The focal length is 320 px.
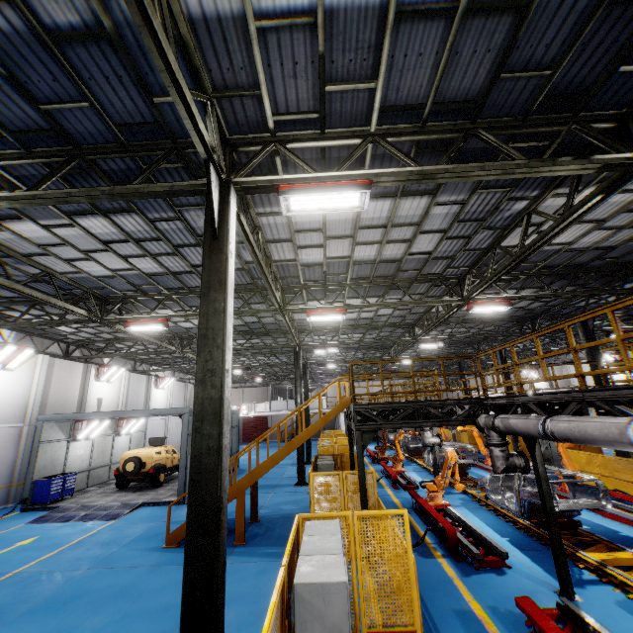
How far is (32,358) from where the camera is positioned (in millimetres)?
18281

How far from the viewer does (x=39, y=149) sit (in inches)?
243

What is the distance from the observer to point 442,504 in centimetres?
1188

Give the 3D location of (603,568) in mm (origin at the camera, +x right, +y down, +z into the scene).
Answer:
(6677, 5850, 7355)

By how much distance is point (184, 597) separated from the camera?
3.88 meters

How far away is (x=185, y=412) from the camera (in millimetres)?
16469

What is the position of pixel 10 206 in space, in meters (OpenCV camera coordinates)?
(-5.77, -2.08, 5.96)

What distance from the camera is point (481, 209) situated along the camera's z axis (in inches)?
346

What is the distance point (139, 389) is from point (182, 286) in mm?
20482

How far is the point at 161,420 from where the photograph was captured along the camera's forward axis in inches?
1266

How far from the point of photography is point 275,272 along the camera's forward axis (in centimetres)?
1171

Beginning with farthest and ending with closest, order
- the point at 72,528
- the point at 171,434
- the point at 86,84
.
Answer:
1. the point at 171,434
2. the point at 72,528
3. the point at 86,84

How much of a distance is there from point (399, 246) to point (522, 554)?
31.2ft

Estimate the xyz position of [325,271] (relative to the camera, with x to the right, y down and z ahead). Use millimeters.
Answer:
(359, -1717, 12078)

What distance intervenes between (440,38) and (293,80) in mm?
2264

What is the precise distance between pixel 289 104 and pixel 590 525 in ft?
49.2

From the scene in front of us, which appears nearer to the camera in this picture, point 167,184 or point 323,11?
point 323,11

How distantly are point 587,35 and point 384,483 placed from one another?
18.6 meters

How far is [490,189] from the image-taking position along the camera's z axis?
788 centimetres

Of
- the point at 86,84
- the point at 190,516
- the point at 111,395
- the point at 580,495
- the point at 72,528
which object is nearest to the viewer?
the point at 190,516

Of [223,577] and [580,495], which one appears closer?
[223,577]

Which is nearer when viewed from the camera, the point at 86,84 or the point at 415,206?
the point at 86,84

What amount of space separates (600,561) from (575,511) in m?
2.62
